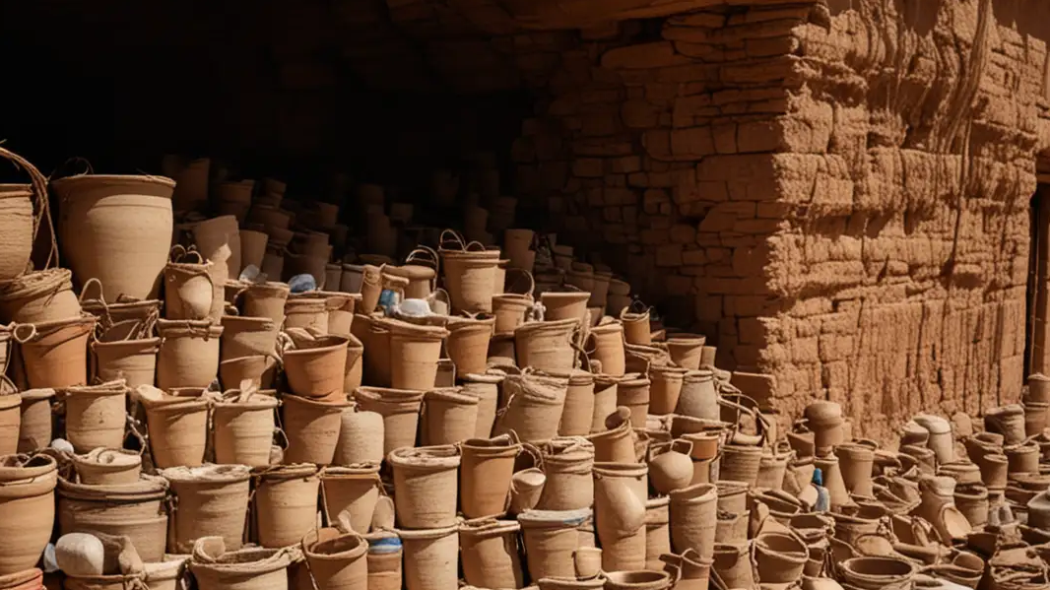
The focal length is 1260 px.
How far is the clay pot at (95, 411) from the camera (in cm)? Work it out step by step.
Edge pixels: (90, 385), (90, 451)
Physical size ≈ 28.0 cm
Size in the image = 451 − 385 = 66 px
Depth = focal length × physical size ÷ size in the image = 1260 × 28.0 ÷ 66 = 534.5 cm
